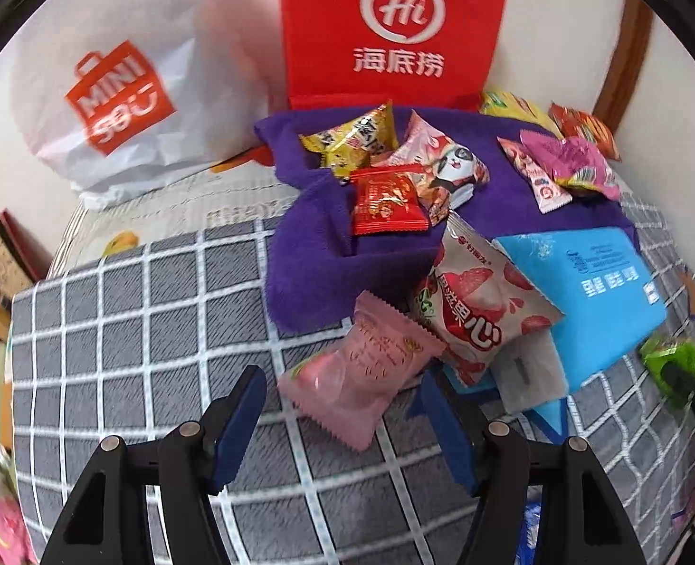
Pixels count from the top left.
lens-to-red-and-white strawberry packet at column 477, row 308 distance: 12.2 cm.
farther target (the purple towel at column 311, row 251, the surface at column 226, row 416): The purple towel at column 311, row 251.
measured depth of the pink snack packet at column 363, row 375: 13.2 cm.
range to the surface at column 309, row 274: 14.3 cm.
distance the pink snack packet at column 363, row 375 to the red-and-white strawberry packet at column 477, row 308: 6.1 cm.
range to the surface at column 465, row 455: 6.7 cm.
